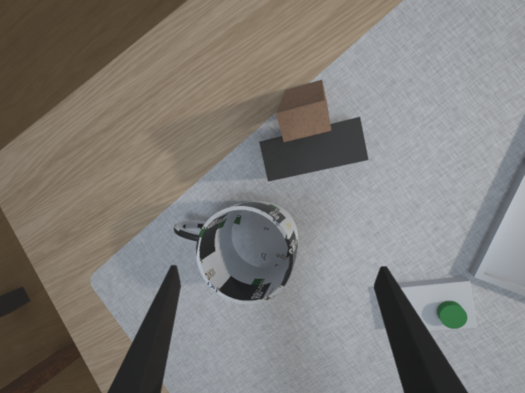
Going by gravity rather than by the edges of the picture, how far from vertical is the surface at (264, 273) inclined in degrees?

7 degrees

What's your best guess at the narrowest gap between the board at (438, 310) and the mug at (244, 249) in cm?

10.3 cm

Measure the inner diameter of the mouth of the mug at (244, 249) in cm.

8.9 cm

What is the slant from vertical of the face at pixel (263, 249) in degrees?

90 degrees

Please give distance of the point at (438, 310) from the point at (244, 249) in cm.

21.7 cm

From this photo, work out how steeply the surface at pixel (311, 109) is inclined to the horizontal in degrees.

21 degrees

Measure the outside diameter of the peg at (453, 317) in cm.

2.5 cm

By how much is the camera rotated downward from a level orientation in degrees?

75 degrees

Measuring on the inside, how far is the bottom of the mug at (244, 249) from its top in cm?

8.2 cm

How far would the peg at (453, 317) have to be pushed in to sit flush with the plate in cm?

1.1 cm

